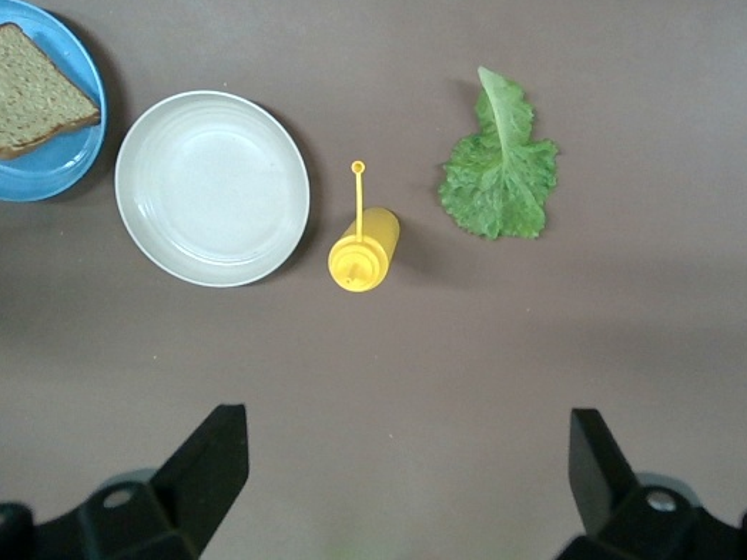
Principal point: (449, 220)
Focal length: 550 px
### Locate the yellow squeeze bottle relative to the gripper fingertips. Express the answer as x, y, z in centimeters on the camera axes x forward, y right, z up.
(26.6, -5.7, 3.3)

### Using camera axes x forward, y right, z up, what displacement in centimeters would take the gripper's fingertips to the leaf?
(38.0, 6.1, 10.5)

